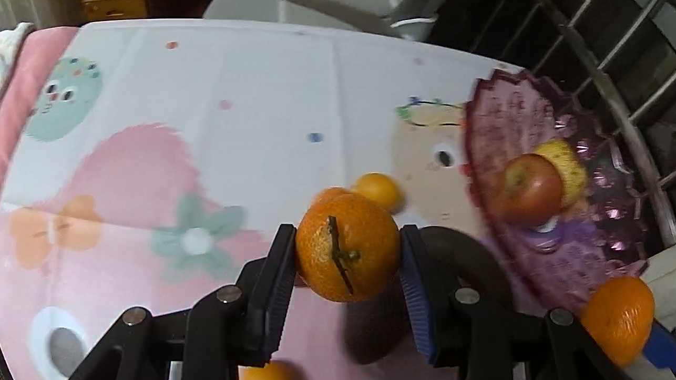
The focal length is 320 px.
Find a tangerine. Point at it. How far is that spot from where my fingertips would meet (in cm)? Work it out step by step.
Where the fingertips would meet: at (342, 237), depth ≈ 13.1 cm
Tangerine: at (346, 238), depth ≈ 10.1 cm
Ahead = object depth − fingertip depth = 10.1 − 13.1 = -3.0 cm
Right of the fingertips ≈ 0.1 cm
Down from the fingertips ≈ -0.8 cm
Total distance = √(ahead² + right² + down²) = √((-3.0)² + 0.1² + (-0.8)²) = 3.1 cm
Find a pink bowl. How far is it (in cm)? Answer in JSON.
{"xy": [594, 243], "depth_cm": 27.1}
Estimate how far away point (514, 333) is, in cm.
6.3
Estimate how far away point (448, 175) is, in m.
0.301
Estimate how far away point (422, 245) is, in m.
0.104
